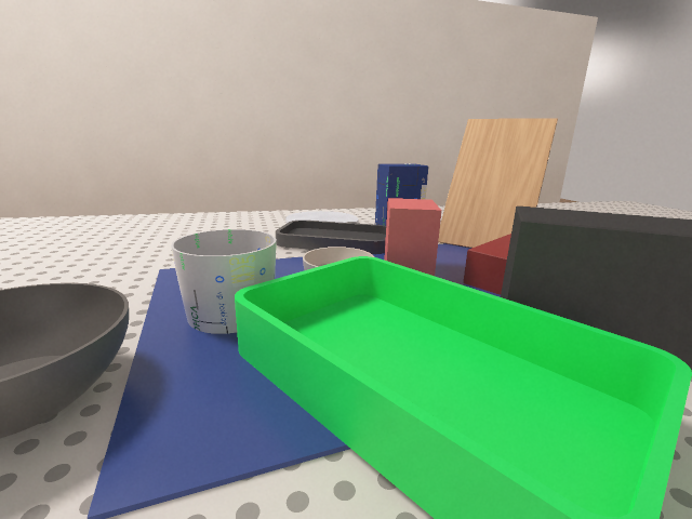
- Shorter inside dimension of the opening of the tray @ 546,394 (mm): 93 mm
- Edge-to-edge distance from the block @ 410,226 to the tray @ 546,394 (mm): 37 mm
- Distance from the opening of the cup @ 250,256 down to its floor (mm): 37 mm
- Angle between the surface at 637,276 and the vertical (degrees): 0 deg
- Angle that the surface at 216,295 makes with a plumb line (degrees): 5 deg
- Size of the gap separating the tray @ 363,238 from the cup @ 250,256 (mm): 116 mm
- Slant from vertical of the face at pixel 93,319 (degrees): 31 deg
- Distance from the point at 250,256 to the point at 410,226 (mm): 127 mm
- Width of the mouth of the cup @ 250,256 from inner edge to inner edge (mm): 55 mm
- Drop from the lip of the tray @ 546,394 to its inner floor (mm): 26 mm
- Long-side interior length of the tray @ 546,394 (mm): 159 mm
